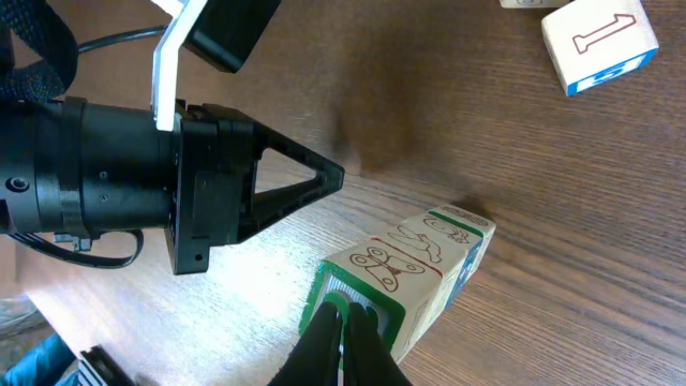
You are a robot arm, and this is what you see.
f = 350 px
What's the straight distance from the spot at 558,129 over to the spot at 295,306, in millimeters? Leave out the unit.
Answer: 213
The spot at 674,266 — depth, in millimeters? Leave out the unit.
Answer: 149
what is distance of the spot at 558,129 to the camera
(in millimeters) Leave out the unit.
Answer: 169
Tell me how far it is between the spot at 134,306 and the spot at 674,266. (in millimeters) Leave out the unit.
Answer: 488
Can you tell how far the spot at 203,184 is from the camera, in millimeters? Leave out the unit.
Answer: 141
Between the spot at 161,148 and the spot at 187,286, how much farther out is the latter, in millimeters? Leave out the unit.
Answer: 202
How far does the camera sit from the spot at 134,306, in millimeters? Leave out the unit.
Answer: 418
